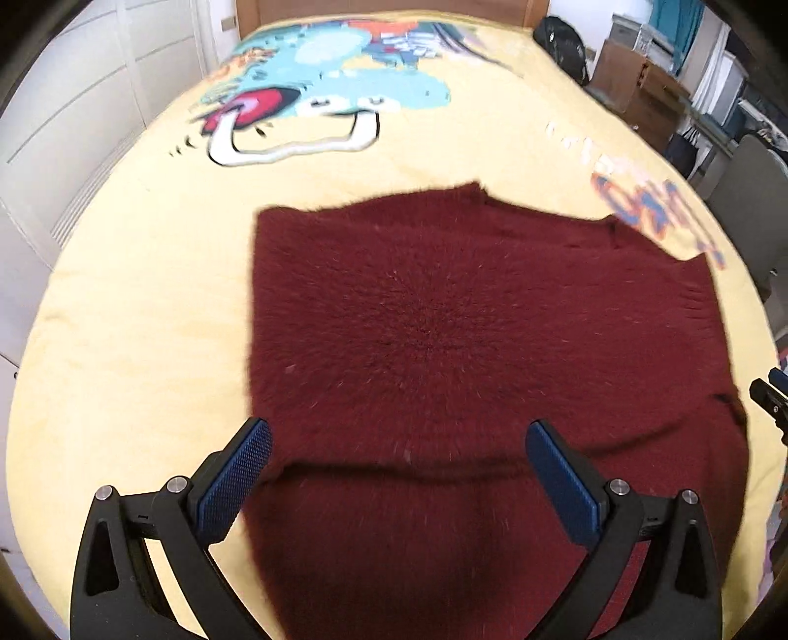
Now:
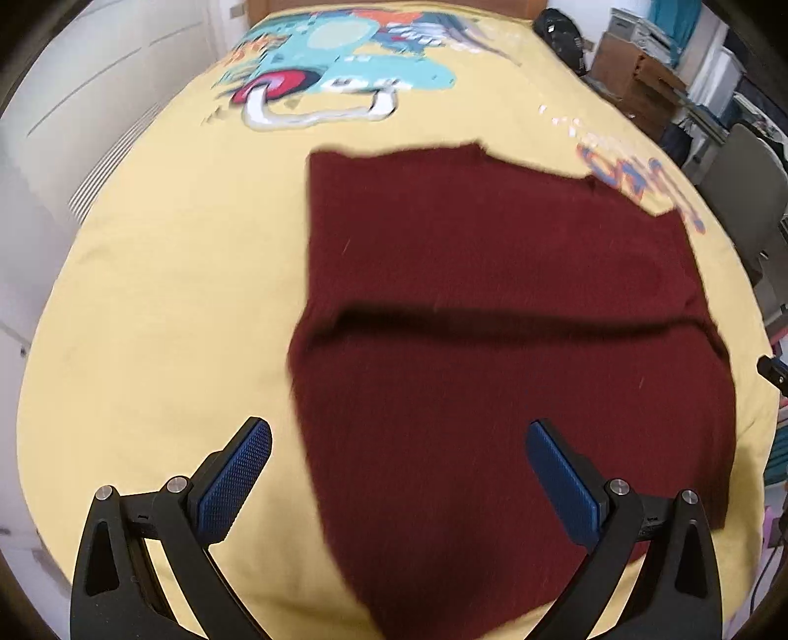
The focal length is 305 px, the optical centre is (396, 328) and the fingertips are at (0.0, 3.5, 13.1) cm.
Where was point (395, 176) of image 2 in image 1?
[369, 234]
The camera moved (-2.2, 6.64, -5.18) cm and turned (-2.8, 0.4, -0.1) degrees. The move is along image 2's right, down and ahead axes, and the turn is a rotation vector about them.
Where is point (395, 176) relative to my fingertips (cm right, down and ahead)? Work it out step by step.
Same point in image 1: (369, 234)
Lens distortion: too large to triangulate
Estimated depth ~ 26.0 cm
Right of the camera ~ -0.1 cm
Down from the camera ~ -14.2 cm
Offset = (right, down, depth) - fingertips = (-0.1, -14.2, 26.0) - (0.0, 3.5, 13.1) = (-0.1, -17.7, 12.9) cm
Between the fingers? no
